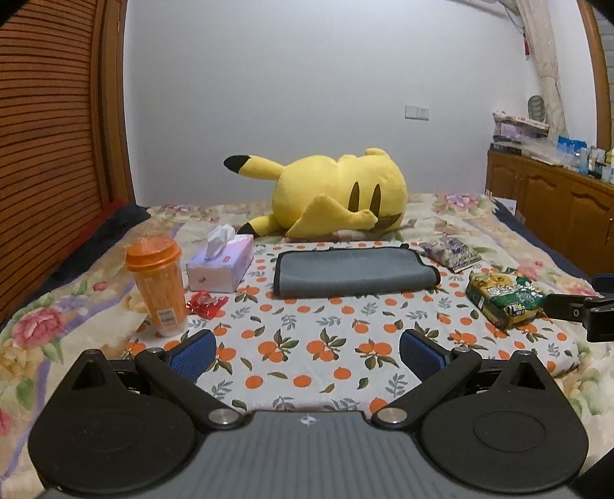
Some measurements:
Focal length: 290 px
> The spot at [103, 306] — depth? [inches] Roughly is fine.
18 in or so.
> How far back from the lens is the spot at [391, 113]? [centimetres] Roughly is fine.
I'd estimate 160 cm.
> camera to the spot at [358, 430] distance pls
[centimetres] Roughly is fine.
That's 6 cm.
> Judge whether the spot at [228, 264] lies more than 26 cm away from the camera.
yes
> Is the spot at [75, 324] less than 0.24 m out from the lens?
no
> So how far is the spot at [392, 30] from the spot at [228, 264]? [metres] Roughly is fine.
1.89 m or so.
